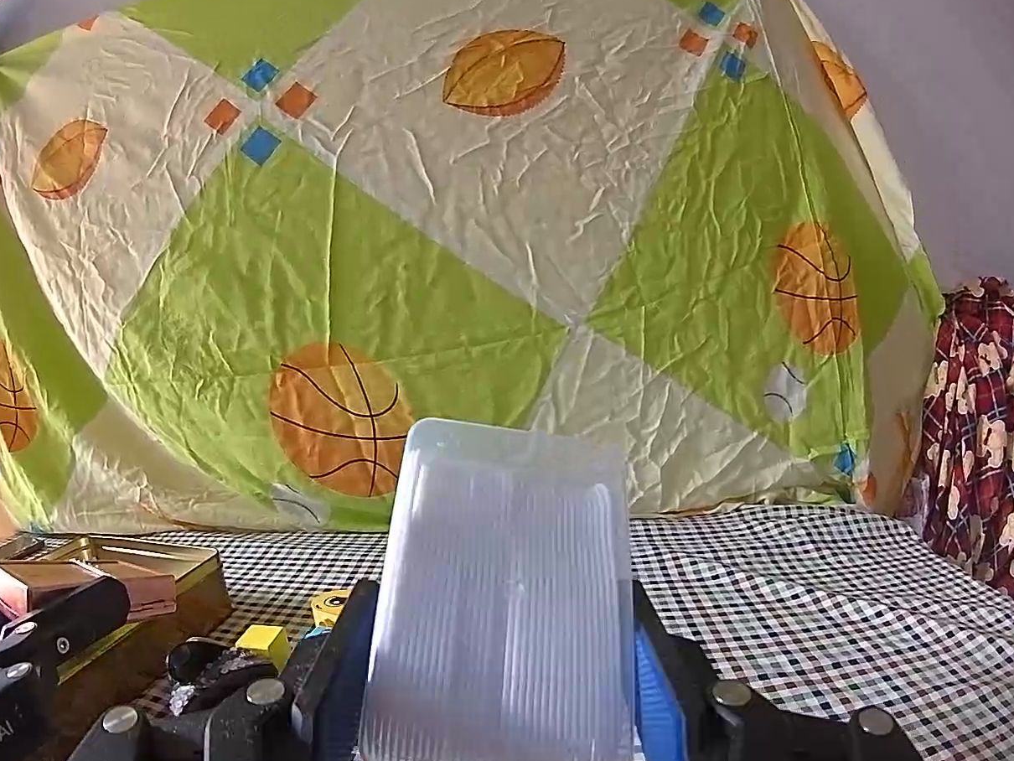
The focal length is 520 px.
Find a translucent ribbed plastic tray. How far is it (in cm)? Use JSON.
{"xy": [501, 603], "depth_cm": 9.8}
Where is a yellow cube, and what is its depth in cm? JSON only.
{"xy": [262, 642], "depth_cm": 27.6}
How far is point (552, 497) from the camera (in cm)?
10.9
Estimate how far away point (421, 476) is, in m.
0.109
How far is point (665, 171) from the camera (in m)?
0.470
